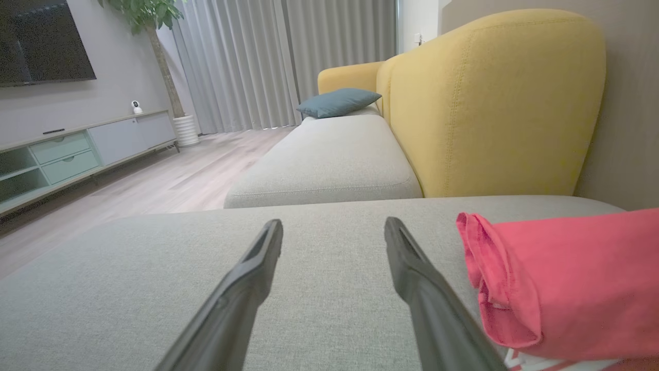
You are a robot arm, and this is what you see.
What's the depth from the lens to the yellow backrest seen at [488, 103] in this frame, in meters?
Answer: roughly 0.473m
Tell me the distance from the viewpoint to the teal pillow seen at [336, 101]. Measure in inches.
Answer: roughly 65.6in
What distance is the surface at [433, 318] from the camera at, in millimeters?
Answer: roughly 68mm
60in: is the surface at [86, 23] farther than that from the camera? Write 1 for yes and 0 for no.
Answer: 1
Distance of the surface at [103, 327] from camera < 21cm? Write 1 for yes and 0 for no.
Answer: 0
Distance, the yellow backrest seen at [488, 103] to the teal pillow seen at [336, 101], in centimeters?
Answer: roughly 131.6cm
